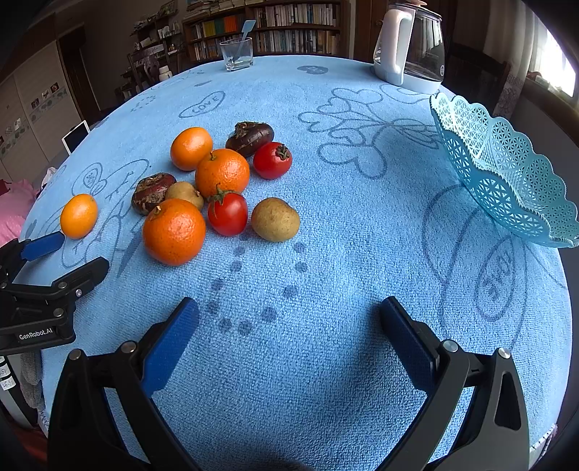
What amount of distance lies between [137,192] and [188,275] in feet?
0.273

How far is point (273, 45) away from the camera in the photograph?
1.401m

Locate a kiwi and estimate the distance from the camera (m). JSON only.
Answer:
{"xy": [275, 219], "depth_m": 0.120}

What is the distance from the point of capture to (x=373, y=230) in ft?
0.439

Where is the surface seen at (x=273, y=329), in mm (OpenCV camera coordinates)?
(-6, 44, 101)

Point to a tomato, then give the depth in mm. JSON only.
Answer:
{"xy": [228, 213], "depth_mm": 125}

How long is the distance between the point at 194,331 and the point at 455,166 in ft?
0.737

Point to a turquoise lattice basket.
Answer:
(507, 173)

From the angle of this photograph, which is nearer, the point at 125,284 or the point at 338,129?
the point at 125,284

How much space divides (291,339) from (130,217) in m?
0.157

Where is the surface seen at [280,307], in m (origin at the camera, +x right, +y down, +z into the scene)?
(-0.003, 0.035, 0.108)

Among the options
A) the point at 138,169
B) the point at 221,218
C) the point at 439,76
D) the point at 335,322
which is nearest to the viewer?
the point at 335,322

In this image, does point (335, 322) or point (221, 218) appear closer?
point (335, 322)

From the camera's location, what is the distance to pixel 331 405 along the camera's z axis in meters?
0.078

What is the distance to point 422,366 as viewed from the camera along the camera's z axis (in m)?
0.060

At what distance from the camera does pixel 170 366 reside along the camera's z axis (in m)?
0.072

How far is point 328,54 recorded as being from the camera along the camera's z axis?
1316 millimetres

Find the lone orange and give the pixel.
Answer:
(78,215)

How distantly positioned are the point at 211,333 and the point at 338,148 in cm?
17.6

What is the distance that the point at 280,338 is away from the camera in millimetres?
99

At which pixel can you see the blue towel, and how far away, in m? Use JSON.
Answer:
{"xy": [326, 362], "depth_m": 0.090}

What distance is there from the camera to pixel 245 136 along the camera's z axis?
0.155 meters
